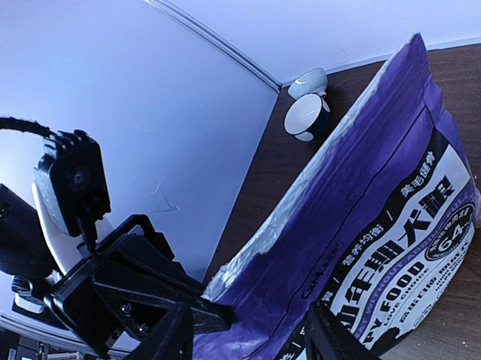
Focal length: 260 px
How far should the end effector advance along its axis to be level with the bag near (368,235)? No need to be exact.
Roughly 45 mm.
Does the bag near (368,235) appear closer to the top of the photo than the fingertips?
Yes.
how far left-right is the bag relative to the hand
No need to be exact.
Right by 69 mm.
